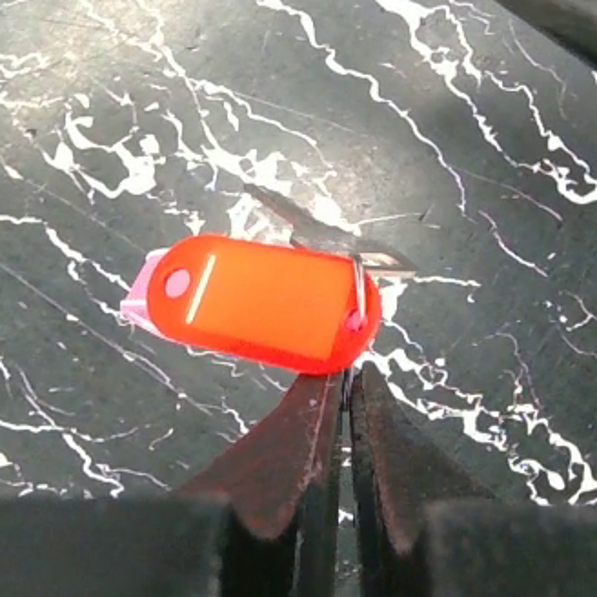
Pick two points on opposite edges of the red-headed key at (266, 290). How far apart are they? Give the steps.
Actual size ≈ 2.1 cm
Edge pixels: (253, 358), (275, 246)
Apparent size = √((275 - 253)² + (358 - 246)²) = 114 px
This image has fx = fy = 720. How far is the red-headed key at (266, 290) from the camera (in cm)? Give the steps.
Depth = focal length × actual size / apparent size = 720 × 2.1 / 114 = 13.3 cm
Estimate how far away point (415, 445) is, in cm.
9.1
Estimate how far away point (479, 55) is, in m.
0.331
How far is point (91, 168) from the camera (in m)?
0.287
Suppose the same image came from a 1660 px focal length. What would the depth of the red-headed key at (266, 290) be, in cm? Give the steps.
Depth = focal length × actual size / apparent size = 1660 × 2.1 / 114 = 30.6 cm
